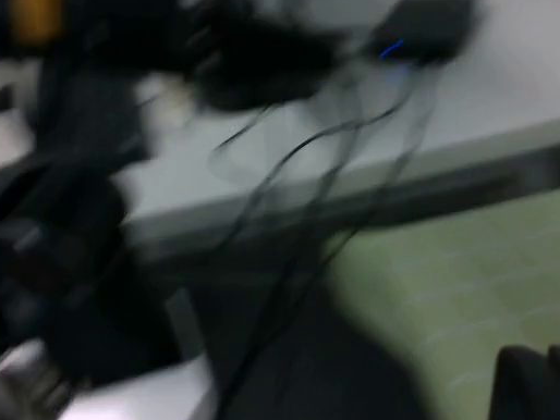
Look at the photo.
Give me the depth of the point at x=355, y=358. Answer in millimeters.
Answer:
Maybe 489 millimeters.
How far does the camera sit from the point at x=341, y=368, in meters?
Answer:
Roughly 0.485 meters from the viewpoint.
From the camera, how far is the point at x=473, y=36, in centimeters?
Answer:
It's 80.3 centimeters away.
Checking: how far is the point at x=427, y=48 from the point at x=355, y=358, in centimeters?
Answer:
Close to 41.9 centimeters.
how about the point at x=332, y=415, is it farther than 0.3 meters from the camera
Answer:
yes
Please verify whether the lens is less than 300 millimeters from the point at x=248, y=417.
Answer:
no
